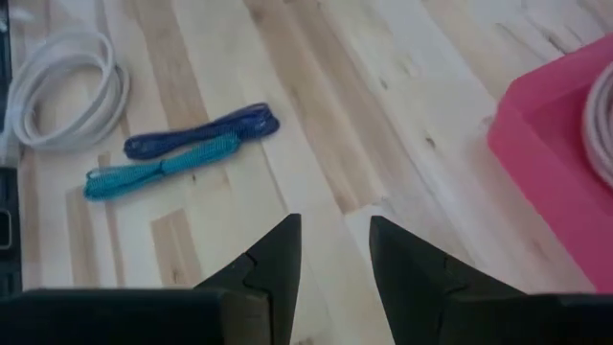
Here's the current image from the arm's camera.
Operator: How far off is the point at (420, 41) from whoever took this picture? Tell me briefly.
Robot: 12.5 in.
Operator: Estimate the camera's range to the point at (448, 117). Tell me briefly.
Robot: It's 11.3 in away.
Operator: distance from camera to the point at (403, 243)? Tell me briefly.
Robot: Maybe 3.2 in.
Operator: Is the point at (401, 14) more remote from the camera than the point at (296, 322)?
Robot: Yes.
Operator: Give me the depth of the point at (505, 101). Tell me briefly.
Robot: 8.7 in or so.
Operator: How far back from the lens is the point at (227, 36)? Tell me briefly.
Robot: Approximately 14.4 in.
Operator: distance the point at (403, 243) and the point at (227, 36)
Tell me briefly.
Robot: It's about 14.0 in.
